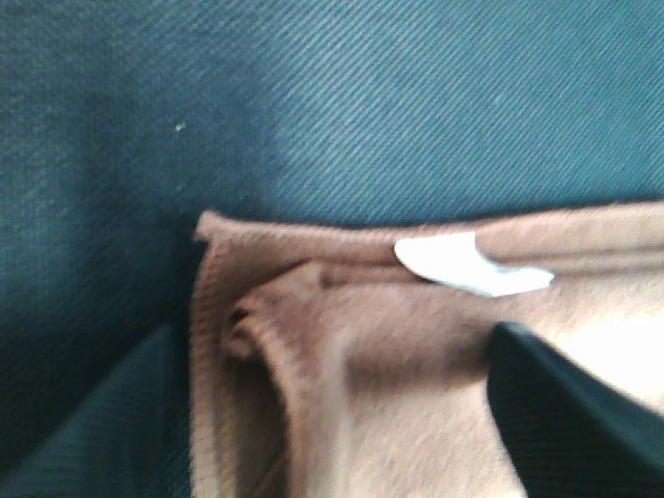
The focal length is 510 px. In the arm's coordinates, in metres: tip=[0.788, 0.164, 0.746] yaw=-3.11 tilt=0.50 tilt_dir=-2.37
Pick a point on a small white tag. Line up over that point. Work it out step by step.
Small white tag: pixel (482, 279)
Where the gripper would land: (327, 359)
Error right in the picture ≈ 0.044 m
Error up in the picture ≈ 0.018 m
Picture right, in the arm's axes = (cos(yaw), sin(yaw)) = (cos(-3.11), sin(-3.11)) = (-1.000, -0.032)
Picture up, in the arm's axes = (-sin(yaw), cos(yaw)) = (0.032, -1.000)
Move = error right × picture right + error up × picture up = 0.044 × (-1.000, -0.032) + 0.018 × (0.032, -1.000) = (-0.043, -0.019) m
Target = tip + move = (0.788, 0.164) + (-0.043, -0.019) = (0.745, 0.145) m
Distance to move = √((-0.043)² + (-0.019)²) = 0.047 m
Lined up to begin with (within 0.02 m)? 0.047 ≥ 0.02, so no
